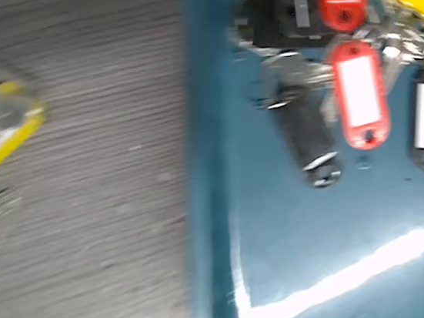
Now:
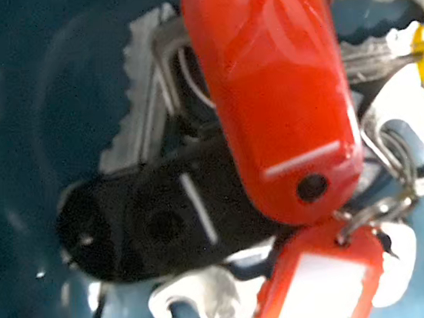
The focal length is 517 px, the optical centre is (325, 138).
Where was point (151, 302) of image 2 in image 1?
[261, 64]
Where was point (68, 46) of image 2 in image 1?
out of view
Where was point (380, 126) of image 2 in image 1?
out of view
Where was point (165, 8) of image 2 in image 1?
out of view
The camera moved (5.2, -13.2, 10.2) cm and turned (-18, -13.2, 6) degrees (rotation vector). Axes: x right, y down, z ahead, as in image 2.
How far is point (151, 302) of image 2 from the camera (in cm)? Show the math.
In image 1: (261, 64)
Lens distortion: small, but non-square pixels can throw off triangulation
Depth by eye ≈ 10.7 cm
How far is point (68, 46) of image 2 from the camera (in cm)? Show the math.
In image 1: out of view, so can't triangulate
Depth by eye ≈ 8.9 cm
